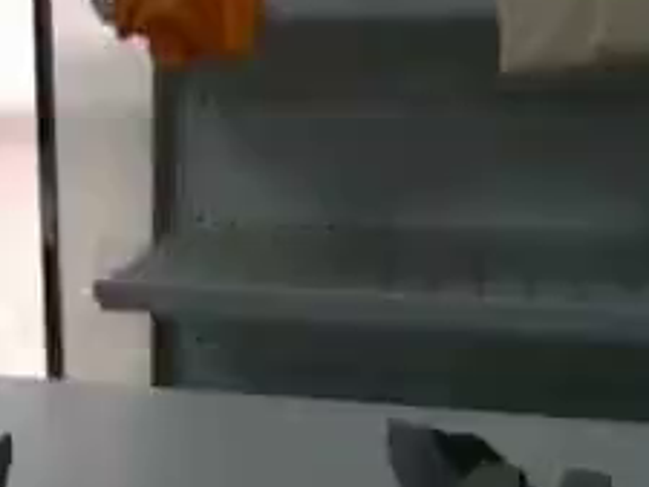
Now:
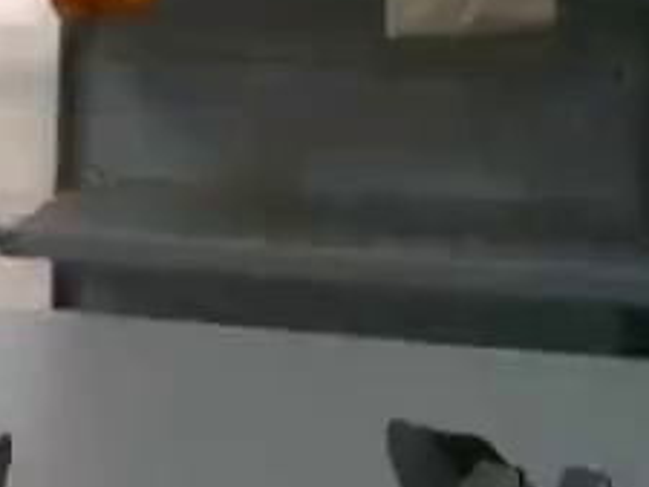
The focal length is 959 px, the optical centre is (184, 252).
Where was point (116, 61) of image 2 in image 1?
[213, 107]
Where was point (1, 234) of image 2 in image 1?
[100, 285]
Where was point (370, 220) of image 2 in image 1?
[485, 262]
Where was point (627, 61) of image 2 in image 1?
out of view
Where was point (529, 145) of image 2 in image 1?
out of view
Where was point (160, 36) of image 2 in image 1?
[256, 77]
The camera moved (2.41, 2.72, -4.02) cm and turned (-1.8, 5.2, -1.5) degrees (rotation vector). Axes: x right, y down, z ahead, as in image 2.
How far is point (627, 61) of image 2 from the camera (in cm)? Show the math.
In image 1: out of view, so can't triangulate
Depth by eye ~ 142.0 cm
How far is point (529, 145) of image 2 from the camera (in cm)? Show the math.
In image 1: out of view, so can't triangulate
Depth by eye ~ 147.2 cm
